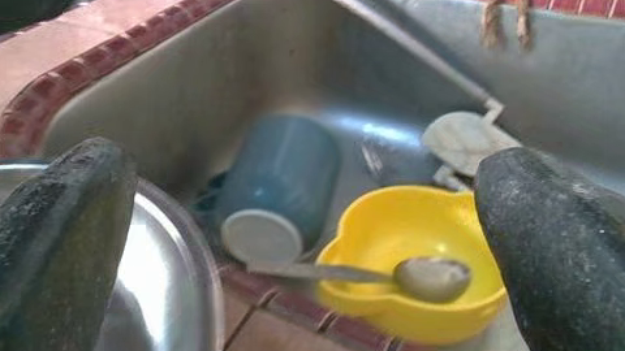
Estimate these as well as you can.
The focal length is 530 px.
is the blue cup over 0.17 meters wide
A) No
B) Yes
A) No
